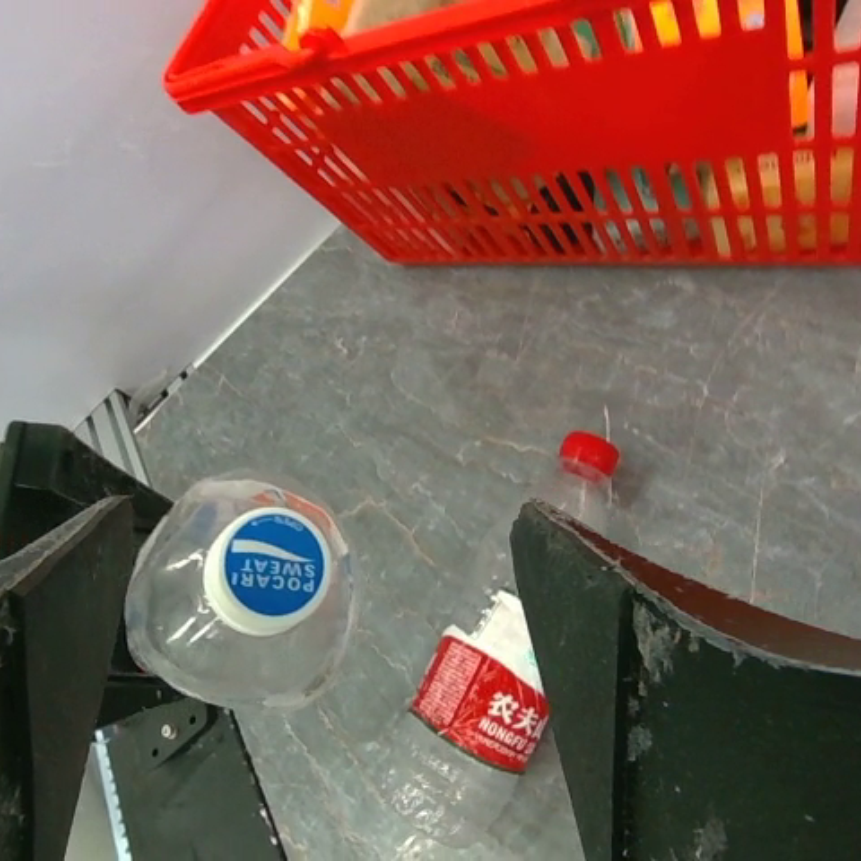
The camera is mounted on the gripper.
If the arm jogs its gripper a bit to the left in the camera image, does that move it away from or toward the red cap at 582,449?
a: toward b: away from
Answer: b: away from
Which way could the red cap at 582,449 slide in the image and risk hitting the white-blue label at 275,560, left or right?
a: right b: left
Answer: b: left
